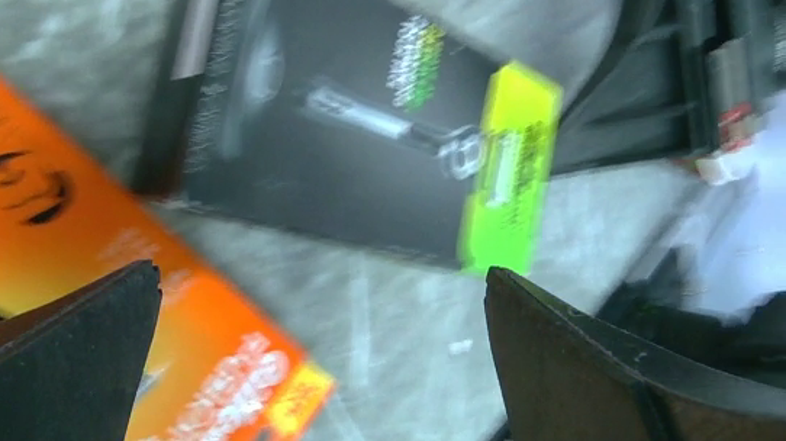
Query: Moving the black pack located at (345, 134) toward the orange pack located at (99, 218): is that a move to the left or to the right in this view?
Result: left
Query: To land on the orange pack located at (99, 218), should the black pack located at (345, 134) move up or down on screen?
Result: down
